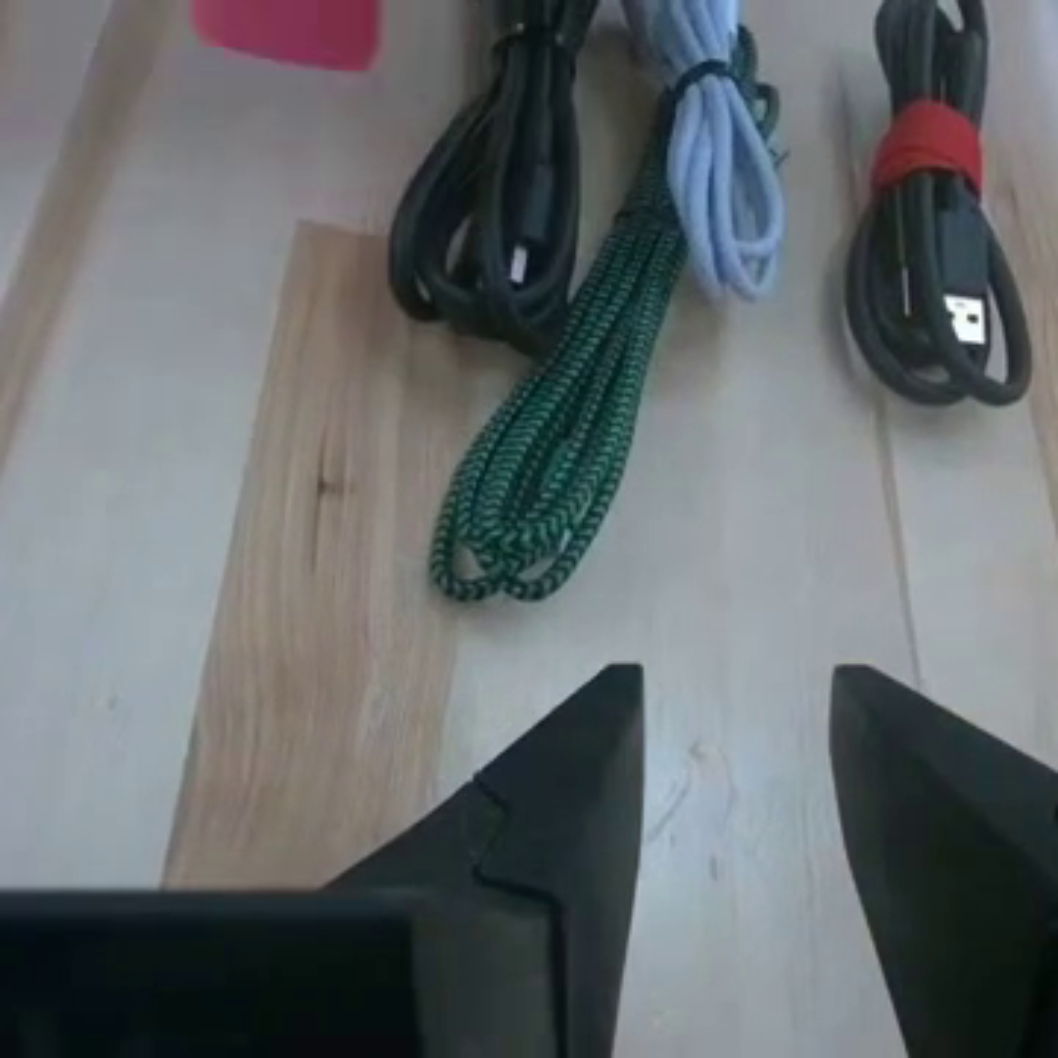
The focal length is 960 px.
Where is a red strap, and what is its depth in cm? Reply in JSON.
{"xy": [930, 142], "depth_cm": 23.2}
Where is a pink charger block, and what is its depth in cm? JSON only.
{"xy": [336, 45], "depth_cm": 21.5}
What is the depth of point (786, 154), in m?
0.253
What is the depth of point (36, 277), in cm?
16.9
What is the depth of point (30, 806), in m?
0.136
